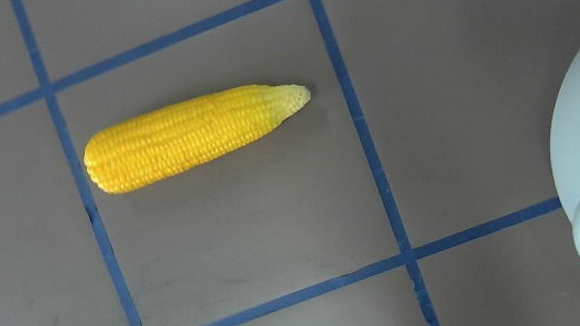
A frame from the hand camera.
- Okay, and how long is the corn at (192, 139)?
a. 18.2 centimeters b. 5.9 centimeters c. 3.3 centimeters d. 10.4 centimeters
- a
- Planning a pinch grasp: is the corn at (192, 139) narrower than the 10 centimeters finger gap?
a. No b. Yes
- b
